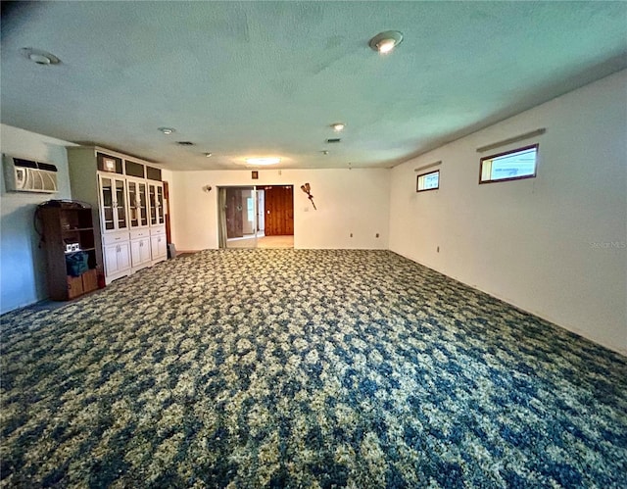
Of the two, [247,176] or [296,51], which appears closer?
[296,51]

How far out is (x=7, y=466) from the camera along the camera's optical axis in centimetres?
137

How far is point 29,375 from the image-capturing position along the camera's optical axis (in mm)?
2139

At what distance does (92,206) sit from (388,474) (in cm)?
552

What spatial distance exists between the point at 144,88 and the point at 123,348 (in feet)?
7.82

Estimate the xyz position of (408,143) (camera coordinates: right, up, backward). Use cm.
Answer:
(170, 182, -503)

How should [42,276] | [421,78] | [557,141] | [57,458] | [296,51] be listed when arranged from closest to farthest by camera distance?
1. [57,458]
2. [296,51]
3. [421,78]
4. [557,141]
5. [42,276]

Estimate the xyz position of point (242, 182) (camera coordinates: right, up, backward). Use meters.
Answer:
(-2.10, 1.83, -8.27)

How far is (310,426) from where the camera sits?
1638 millimetres

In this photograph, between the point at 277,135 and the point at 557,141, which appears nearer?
the point at 557,141

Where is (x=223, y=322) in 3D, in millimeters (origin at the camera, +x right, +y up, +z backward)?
(-996, -871, -3105)

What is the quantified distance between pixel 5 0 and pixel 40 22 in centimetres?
18

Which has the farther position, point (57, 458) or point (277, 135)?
point (277, 135)

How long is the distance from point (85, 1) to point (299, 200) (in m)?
6.92

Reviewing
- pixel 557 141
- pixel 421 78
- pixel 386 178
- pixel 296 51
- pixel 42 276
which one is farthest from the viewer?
pixel 386 178

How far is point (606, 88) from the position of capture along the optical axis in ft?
8.20

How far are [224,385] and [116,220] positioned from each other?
4496mm

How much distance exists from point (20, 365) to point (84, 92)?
2.46m

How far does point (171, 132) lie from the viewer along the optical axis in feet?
13.3

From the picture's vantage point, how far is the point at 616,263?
8.03 ft

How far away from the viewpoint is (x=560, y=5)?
5.21 ft

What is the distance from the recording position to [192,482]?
1.30 m

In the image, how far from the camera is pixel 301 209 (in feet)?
27.5
